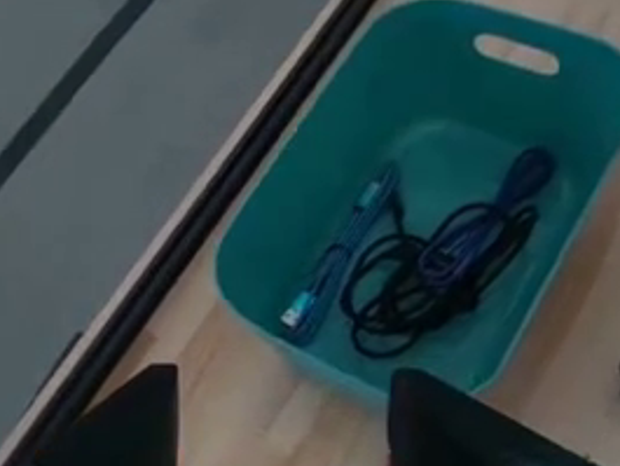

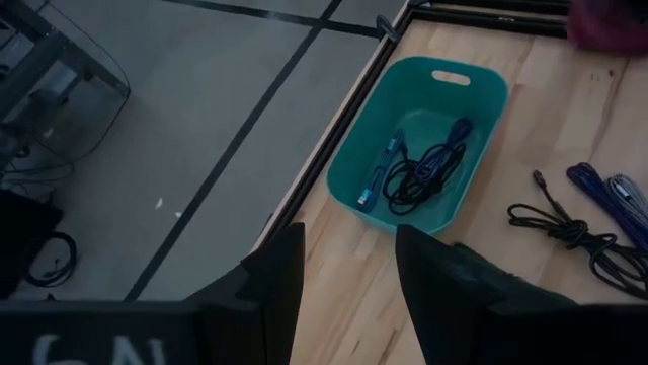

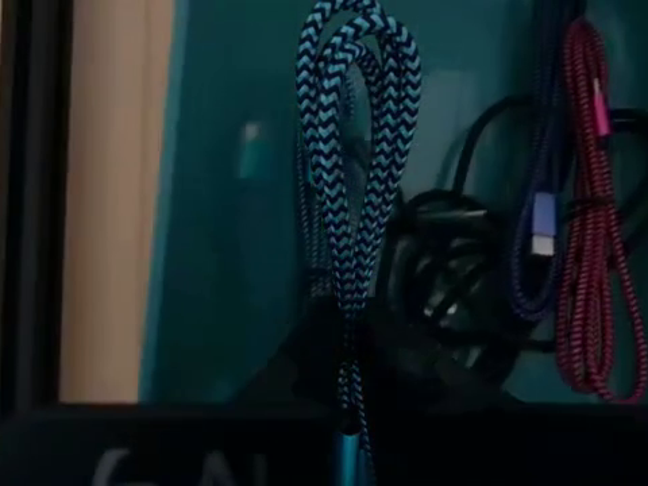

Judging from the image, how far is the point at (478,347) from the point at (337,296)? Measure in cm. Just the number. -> 11
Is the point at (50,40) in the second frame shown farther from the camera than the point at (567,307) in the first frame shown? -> Yes
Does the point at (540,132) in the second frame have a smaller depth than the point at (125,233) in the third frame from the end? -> Yes
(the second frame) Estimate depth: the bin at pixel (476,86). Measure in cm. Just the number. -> 50
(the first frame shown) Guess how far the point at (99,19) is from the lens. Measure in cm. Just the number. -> 199
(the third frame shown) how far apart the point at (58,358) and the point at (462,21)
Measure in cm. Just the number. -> 24
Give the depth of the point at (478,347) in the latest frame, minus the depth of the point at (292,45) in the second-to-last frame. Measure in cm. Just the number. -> -190
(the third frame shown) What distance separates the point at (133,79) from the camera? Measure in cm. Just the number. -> 20
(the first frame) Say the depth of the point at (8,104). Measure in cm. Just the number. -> 189
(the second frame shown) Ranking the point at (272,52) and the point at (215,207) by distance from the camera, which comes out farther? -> point at (272,52)
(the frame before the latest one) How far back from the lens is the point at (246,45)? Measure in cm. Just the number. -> 223
